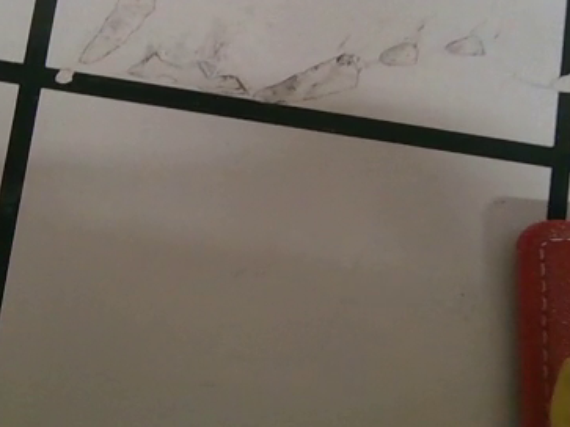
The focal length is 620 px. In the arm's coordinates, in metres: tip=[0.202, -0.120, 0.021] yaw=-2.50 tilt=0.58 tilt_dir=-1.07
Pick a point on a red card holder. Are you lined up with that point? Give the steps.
Red card holder: pixel (558, 251)
Spot straight below the gripper: (239, 364)
Gap right in the picture ~ 0.058 m
Gap up in the picture ~ 0.019 m
Picture right, in the arm's axes = (cos(yaw), sin(yaw)) = (cos(-2.50), sin(-2.50)) = (-0.801, -0.598)
Picture up, in the arm's axes = (-sin(yaw), cos(yaw)) = (0.598, -0.801)
Move = gap right * picture right + gap up * picture up = 0.058 * (-0.801, -0.598) + 0.019 * (0.598, -0.801) = (-0.035, -0.050) m
Target = tip + move = (0.202, -0.120) + (-0.035, -0.050) = (0.167, -0.170) m
Length of the move = sqrt((-0.035)**2 + (-0.050)**2) = 0.061 m
Lined up (within 0.02 m)? 0.061 >= 0.02, so no
